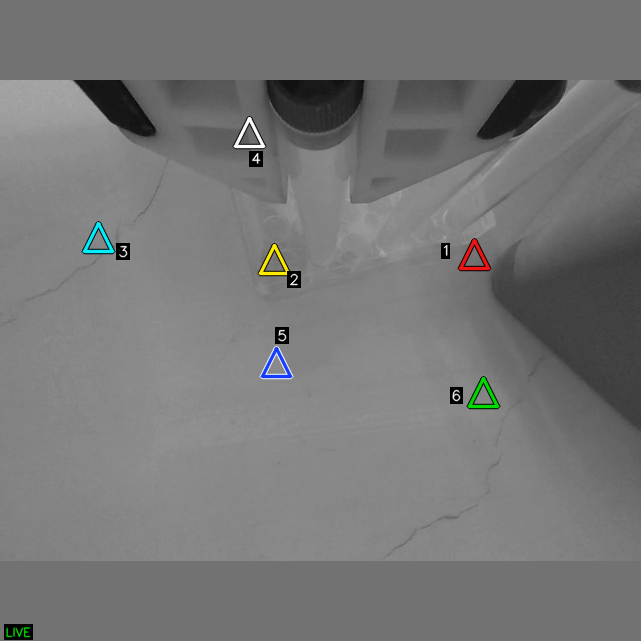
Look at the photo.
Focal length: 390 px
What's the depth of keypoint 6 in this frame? 23.5 centimeters.
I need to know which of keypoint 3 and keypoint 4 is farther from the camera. Keypoint 3.
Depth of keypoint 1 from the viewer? 24.2 centimeters.
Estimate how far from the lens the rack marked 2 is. 23.7 centimeters.
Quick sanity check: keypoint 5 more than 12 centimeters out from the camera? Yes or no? Yes.
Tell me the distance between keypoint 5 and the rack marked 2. 6.1 centimeters.
